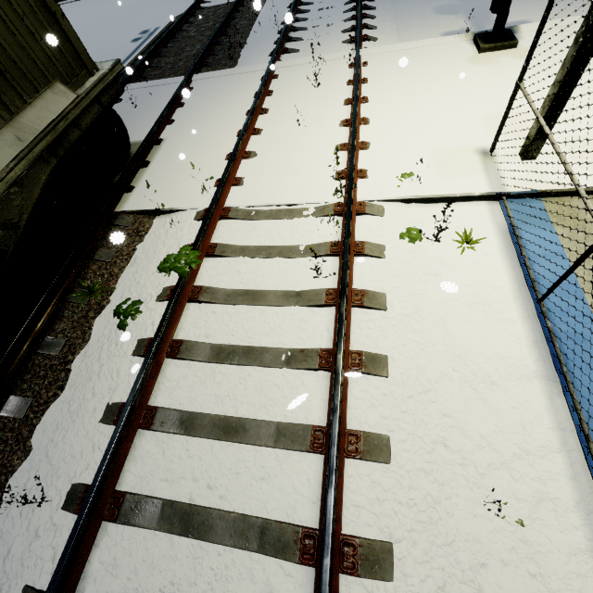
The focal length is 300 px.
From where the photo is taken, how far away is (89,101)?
4605 millimetres

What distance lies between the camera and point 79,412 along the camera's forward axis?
3369 millimetres

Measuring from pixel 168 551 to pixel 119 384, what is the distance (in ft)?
5.68

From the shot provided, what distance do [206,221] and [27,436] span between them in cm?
335

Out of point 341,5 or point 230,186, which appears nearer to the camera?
point 230,186

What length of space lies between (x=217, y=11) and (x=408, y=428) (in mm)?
15909

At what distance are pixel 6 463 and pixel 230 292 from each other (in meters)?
3.03

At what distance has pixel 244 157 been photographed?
5.43 m

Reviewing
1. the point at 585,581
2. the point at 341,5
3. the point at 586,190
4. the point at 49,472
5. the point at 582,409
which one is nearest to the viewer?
the point at 585,581

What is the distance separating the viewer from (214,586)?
234 centimetres

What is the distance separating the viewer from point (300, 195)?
4.61m

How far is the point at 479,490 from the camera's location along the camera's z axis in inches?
96.7

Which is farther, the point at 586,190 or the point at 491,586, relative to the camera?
the point at 586,190

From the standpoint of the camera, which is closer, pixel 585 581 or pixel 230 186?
pixel 585 581

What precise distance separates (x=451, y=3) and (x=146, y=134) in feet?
30.6

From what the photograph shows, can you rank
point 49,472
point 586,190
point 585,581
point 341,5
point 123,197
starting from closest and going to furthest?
point 585,581, point 49,472, point 586,190, point 123,197, point 341,5

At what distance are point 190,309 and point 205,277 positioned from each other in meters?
0.53

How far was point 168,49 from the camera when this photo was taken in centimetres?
998

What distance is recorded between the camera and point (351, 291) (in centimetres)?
347

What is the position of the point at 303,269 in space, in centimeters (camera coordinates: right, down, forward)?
(9, -36, 389)

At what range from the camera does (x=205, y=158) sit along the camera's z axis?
5.66 metres

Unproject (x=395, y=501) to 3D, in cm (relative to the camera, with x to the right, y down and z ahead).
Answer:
(82, 170, 246)

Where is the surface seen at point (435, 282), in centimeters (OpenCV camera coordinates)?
(167, -17, 357)
